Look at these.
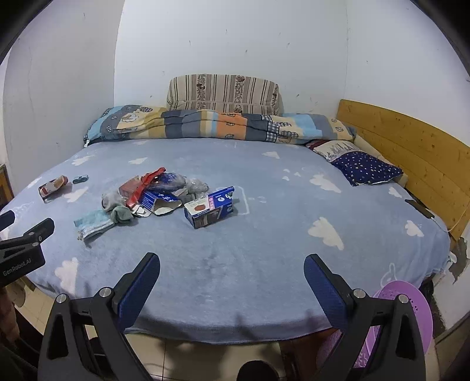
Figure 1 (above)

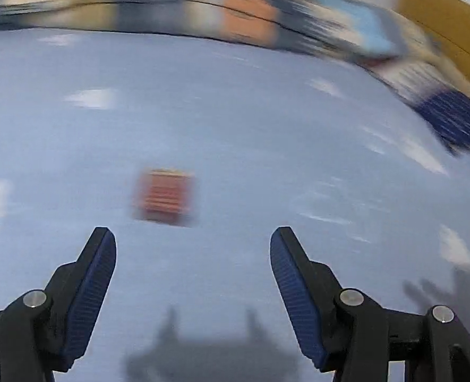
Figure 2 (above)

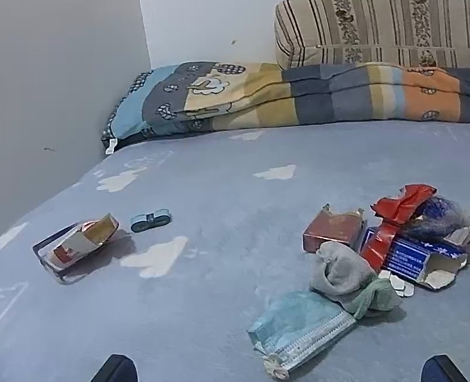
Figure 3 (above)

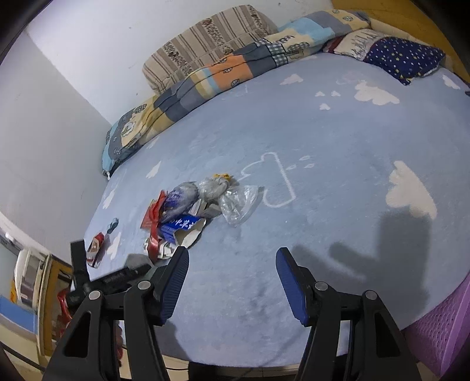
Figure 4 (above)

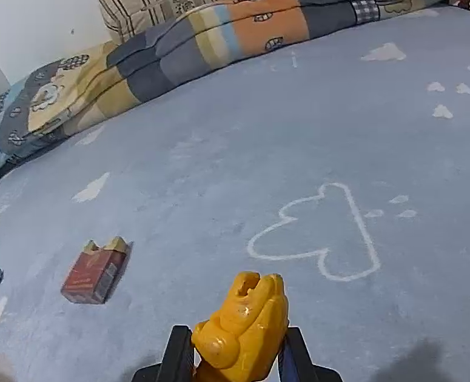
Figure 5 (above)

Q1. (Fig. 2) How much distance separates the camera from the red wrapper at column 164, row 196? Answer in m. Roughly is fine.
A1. The distance between the lens and the red wrapper at column 164, row 196 is 0.37 m.

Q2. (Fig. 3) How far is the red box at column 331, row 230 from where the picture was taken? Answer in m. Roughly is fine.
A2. The red box at column 331, row 230 sits 0.40 m from the camera.

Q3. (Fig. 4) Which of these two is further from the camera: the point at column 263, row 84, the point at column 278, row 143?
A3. In terms of distance to the camera, between the point at column 263, row 84 and the point at column 278, row 143 the larger belongs to the point at column 263, row 84.

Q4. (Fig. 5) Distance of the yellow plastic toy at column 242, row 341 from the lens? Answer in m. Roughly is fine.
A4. Looking through the camera, the yellow plastic toy at column 242, row 341 is about 0.09 m away.

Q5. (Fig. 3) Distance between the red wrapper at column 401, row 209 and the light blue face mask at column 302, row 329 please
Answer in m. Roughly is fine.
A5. The distance separating the red wrapper at column 401, row 209 and the light blue face mask at column 302, row 329 is roughly 0.16 m.

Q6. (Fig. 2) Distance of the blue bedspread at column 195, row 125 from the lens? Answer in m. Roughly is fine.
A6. The camera's distance to the blue bedspread at column 195, row 125 comes out to 0.53 m.

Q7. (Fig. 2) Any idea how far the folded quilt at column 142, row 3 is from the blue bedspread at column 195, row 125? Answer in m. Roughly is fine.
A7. The folded quilt at column 142, row 3 and the blue bedspread at column 195, row 125 sit about 0.49 m from each other.

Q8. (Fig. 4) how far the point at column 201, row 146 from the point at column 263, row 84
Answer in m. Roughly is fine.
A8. The estimated distance from the point at column 263, row 84 to the point at column 201, row 146 is 0.37 m.

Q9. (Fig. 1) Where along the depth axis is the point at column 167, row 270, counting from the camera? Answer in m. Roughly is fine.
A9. The distance between the lens and the point at column 167, row 270 is 0.26 m.

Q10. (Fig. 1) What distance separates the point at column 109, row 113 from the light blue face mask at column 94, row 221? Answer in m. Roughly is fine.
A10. A string stretched from the point at column 109, row 113 to the light blue face mask at column 94, row 221 would measure 1.08 m.

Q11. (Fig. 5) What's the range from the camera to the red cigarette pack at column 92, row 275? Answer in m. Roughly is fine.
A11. Relative to the camera, the red cigarette pack at column 92, row 275 sits at a depth of 0.38 m.

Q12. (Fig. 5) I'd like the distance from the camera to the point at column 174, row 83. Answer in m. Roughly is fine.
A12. The z-distance from the camera to the point at column 174, row 83 is 0.90 m.

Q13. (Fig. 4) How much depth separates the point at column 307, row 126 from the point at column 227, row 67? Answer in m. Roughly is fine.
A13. The distance from the camera to the point at column 227, row 67 minus the distance to the point at column 307, row 126 comes out to 0.32 m.

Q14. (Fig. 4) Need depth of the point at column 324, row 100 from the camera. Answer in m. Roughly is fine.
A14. The point at column 324, row 100 sits 0.35 m from the camera.

